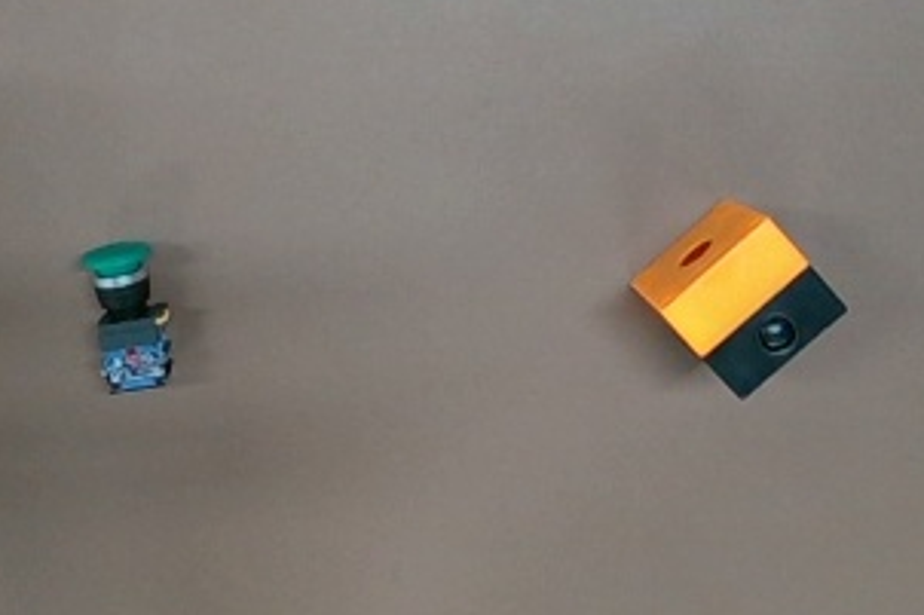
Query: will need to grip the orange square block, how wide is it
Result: 7.3 centimetres.
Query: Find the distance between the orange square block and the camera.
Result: 59.3 centimetres.
